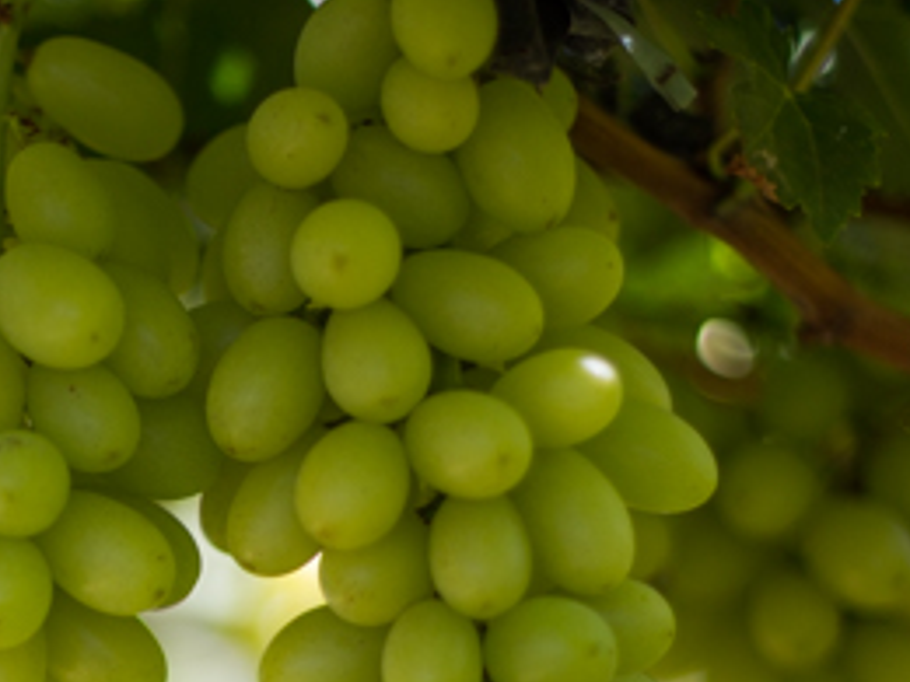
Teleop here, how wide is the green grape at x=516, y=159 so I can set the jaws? 2.0 centimeters
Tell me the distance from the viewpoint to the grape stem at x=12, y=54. 43.5 centimeters
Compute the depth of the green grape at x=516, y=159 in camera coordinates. 43.0 centimeters
